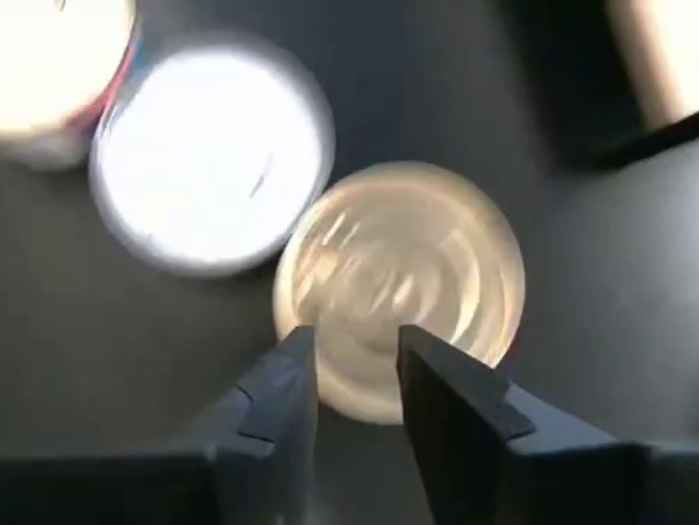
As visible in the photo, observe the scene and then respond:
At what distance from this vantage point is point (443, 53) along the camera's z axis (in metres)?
0.224

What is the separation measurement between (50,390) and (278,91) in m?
0.151

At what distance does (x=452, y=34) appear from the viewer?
8.88 inches

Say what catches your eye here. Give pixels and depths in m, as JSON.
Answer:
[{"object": "gold-lidded tin", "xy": [405, 285], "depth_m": 0.149}]

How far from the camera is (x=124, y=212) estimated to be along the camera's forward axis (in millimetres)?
167

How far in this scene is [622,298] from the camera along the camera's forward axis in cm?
23.1

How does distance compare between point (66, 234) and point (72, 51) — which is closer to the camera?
point (72, 51)

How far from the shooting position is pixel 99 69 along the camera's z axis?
0.513 feet

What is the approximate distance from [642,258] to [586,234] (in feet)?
0.102

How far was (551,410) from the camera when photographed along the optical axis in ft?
0.225

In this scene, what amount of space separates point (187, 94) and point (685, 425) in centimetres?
26.6

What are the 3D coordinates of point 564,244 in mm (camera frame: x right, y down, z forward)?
(100, -8, 228)

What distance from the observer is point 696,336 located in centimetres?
23.6

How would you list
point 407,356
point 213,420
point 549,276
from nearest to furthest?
point 213,420 → point 407,356 → point 549,276

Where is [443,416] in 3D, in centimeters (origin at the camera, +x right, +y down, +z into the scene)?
(1.5, 2.5, 7.8)

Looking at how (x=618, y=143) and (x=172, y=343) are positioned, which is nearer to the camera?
(x=172, y=343)

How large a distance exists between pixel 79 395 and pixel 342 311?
0.121 meters

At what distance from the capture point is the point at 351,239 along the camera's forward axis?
14.6cm
